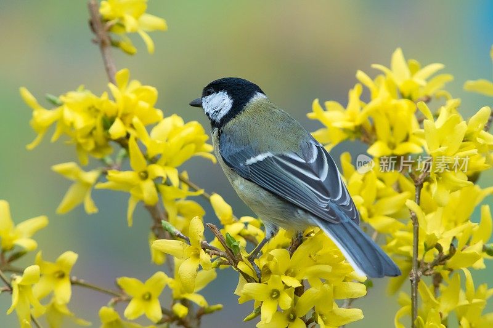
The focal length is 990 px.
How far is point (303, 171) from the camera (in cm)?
47.6
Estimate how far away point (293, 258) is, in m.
0.403
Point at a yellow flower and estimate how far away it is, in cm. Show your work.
Pixel: (137, 180)
Edge pixels: (119, 191), (157, 164)
Span in pixels = sqrt((157 - 119)^2 + (191 - 164)^2) = 47 px
Physical span ≈ 2.1 cm
Distance from the camera = focal length * physical span / span in pixels = 990 * 2.1 / 47 = 44.2 cm
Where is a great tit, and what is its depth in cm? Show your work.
Pixel: (284, 172)
Edge pixels: (206, 87), (380, 275)
Span in pixels = sqrt((380 - 206)^2 + (275 - 87)^2) = 256 px
Physical span ≈ 12.6 cm
Distance from the camera = focal length * physical span / span in pixels = 990 * 12.6 / 256 = 48.7 cm
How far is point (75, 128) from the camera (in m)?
0.469
